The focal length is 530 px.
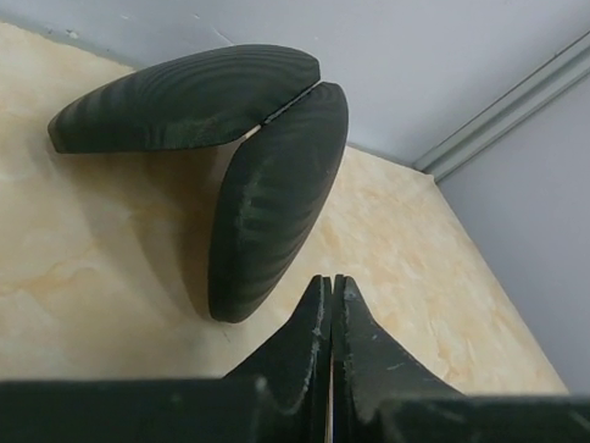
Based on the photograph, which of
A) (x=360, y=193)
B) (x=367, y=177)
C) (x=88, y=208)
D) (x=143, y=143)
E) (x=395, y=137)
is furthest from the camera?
(x=395, y=137)

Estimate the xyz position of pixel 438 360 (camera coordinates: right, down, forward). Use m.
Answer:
(0.079, 0.076, 0.282)

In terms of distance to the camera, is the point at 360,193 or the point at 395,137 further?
the point at 395,137

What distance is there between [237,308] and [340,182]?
18.3 cm

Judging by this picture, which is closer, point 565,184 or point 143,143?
point 143,143

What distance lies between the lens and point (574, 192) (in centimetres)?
50.9

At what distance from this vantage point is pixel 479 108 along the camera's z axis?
53.1 centimetres

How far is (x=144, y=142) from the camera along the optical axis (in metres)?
0.137

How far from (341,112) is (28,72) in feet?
0.385

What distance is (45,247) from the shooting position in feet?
0.467

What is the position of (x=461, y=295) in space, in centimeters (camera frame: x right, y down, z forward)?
(12.2, 5.4, 37.7)

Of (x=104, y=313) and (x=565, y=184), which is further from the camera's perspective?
(x=565, y=184)

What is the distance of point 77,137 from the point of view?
14.4 cm

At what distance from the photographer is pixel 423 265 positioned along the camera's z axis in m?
0.353

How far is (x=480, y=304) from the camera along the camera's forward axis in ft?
1.329

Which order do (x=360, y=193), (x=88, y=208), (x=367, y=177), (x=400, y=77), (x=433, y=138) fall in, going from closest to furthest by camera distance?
(x=88, y=208) → (x=360, y=193) → (x=367, y=177) → (x=400, y=77) → (x=433, y=138)

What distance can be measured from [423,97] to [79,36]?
296mm

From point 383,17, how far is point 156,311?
0.807 feet

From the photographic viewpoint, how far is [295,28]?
0.976 feet

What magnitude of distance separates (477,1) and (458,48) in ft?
0.164

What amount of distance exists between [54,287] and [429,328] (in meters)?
0.219

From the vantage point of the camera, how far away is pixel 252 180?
14.7 centimetres

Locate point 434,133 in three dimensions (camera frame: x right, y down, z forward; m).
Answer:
(0.144, -0.090, 0.531)
